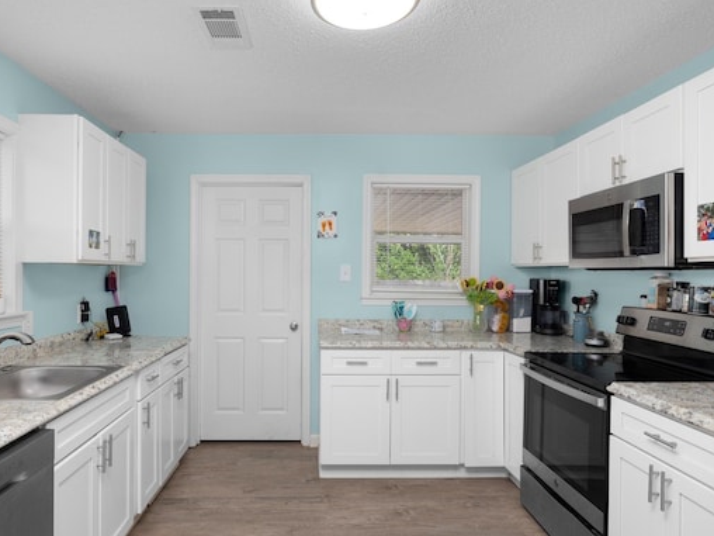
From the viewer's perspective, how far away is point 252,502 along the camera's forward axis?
254 centimetres

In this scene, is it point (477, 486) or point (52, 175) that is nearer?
point (52, 175)

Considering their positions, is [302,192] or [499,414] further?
[302,192]

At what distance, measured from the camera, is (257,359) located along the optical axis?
3.49 meters

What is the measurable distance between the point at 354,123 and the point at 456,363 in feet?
5.96

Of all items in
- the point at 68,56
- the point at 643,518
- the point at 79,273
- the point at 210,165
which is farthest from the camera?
the point at 210,165

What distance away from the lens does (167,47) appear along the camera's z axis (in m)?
2.09

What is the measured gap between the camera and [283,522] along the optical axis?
2.36 m

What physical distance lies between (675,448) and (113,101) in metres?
3.33

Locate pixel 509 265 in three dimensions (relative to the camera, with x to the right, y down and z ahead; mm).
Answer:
(1193, -20, 3624)

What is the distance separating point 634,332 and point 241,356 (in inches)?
103

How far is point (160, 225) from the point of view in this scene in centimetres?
336

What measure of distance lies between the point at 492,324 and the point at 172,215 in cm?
259

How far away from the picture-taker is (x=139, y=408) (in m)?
2.21

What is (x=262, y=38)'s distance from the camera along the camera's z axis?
2.04m

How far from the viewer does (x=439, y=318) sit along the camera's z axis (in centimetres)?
354

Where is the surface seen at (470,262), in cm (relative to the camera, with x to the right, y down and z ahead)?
(89, -4, 361)

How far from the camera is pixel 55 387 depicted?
80.6 inches

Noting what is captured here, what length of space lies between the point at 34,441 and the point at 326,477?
197 centimetres

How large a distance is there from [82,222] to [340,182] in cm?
186

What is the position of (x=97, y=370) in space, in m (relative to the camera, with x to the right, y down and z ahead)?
(-1.27, 0.50, 2.06)

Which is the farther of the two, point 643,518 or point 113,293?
point 113,293

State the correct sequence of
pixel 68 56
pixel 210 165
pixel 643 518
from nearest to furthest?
pixel 643 518 < pixel 68 56 < pixel 210 165
